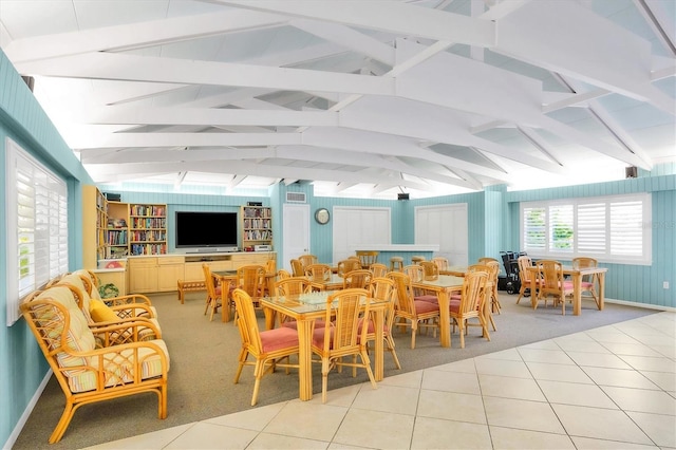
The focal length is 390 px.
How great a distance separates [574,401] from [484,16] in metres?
3.14

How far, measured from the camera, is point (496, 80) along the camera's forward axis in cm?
473

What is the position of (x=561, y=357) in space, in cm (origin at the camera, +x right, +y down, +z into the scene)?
(247, 146, 436)

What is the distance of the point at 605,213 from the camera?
7.87 metres

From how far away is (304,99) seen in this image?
6449mm

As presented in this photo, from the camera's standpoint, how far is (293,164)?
9.61 meters

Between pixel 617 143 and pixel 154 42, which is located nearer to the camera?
pixel 154 42

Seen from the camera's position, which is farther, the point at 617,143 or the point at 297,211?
the point at 297,211

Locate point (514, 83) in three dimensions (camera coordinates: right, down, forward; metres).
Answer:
(2.20, -1.75, 4.90)

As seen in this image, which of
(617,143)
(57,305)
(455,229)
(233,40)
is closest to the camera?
(57,305)

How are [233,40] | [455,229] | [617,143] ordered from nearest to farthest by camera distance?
[233,40] < [617,143] < [455,229]

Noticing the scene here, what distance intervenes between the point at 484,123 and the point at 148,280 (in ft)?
25.0

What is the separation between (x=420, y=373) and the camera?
387 cm

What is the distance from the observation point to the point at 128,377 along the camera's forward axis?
2924 millimetres

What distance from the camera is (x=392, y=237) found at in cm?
1198

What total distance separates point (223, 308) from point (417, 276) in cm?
302

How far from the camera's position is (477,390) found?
11.4 feet

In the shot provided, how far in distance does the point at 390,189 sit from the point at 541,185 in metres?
4.51

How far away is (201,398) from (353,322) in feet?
4.67

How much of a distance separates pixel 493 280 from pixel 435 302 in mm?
1049

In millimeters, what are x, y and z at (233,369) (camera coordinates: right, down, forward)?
(-1054, 1461, 3998)

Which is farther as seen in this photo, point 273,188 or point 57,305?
point 273,188

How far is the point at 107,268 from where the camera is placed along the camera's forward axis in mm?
6207
